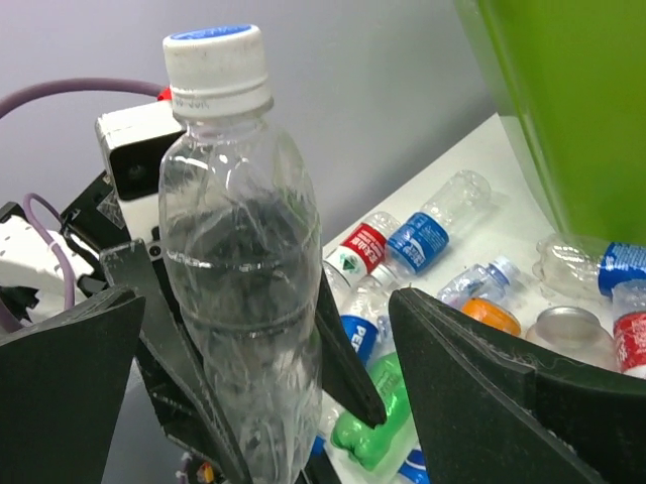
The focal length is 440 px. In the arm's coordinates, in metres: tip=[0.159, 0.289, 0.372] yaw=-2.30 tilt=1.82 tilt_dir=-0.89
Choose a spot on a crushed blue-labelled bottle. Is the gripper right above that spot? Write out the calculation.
Crushed blue-labelled bottle: pixel (482, 282)
Where the gripper would land: (264, 294)
Gap right in the image ≈ 0.091 m
Gap up in the image ≈ 0.285 m
Image right, in the arm's axes = (cos(yaw), sin(yaw)) = (cos(-2.30), sin(-2.30)) = (-0.666, -0.746)
Image up, in the arm's axes = (-sin(yaw), cos(yaw)) = (0.746, -0.666)
Move = gap right × image right + gap up × image up = 0.091 × (-0.666, -0.746) + 0.285 × (0.746, -0.666) = (0.152, -0.258) m
Target = tip + move = (0.159, 0.289) + (0.152, -0.258) = (0.311, 0.031) m
Length of the move = √(0.152² + (-0.258)²) = 0.299 m
Lined up (within 0.02 m)? 0.299 ≥ 0.02, so no
